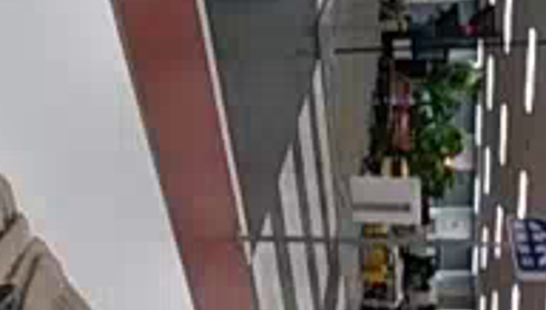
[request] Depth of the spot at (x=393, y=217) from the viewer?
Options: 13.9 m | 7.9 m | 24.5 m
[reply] 7.9 m
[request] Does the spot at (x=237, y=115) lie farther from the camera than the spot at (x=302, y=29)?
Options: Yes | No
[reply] No
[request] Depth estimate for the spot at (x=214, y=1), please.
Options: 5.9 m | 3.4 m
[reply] 3.4 m
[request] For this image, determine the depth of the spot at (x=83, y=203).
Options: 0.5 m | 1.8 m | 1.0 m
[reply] 0.5 m
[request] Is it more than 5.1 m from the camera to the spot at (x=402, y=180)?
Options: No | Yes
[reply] Yes
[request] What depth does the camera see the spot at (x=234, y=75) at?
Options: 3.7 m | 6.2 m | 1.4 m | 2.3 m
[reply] 3.7 m
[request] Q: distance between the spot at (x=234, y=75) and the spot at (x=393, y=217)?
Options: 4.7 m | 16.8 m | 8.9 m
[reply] 4.7 m
